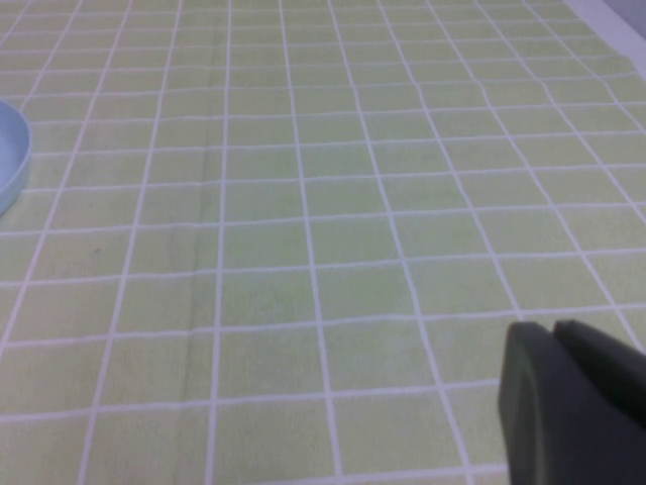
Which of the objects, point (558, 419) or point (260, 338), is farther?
point (260, 338)

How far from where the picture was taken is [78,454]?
250 millimetres

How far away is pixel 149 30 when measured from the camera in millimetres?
585

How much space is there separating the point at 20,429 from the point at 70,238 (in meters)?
0.126

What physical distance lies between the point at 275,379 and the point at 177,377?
4.5 cm

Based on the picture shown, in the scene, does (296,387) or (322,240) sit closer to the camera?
(296,387)

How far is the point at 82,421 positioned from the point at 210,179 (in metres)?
0.185

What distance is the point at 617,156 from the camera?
1.400 feet

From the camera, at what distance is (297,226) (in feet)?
1.195

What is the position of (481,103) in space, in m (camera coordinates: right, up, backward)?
(0.126, 0.119, -0.483)

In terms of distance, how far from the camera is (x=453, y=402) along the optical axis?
27.2 cm

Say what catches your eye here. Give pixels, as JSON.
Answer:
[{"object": "light blue plate", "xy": [8, 163]}]

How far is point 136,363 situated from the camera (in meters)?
0.286

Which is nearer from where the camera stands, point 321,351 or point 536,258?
point 321,351

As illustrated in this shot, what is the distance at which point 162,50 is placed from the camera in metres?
0.551

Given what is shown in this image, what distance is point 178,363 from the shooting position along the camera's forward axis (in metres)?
0.286

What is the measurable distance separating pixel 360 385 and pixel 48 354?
5.76 inches

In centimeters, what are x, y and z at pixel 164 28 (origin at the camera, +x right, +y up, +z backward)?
(-15.0, 21.7, -59.0)
